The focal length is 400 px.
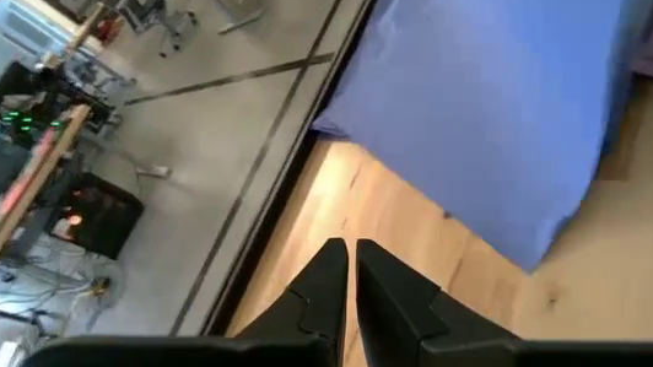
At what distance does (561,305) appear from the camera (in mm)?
259

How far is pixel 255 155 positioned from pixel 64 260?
1.93 m

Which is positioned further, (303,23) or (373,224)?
(303,23)

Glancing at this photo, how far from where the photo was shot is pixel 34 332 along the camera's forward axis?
2.93 meters

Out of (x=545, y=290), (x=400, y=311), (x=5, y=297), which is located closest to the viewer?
(x=400, y=311)

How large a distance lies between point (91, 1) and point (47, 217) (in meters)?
2.78

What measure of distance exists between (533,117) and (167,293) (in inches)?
89.82

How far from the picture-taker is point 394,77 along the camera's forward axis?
1.574 ft

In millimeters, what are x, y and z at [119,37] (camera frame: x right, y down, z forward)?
(-2468, -1741, 4617)

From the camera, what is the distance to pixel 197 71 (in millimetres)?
3913

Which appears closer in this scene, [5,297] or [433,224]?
[433,224]

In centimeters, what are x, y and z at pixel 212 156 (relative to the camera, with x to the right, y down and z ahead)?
(-79.3, -18.7, 273.8)

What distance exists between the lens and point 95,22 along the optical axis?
4.33 meters

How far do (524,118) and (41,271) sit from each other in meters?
3.58

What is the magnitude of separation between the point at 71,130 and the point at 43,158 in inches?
10.24

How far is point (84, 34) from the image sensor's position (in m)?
4.25

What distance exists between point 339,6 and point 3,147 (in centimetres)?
278.9

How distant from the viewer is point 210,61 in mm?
3798

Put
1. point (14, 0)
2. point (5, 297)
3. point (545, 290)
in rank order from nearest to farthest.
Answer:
1. point (545, 290)
2. point (5, 297)
3. point (14, 0)

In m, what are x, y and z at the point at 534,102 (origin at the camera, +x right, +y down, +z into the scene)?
(0.177, -0.069, 0.346)

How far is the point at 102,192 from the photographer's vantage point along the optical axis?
280.8cm

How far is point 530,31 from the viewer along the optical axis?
38.8cm

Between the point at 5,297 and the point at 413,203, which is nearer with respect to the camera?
the point at 413,203
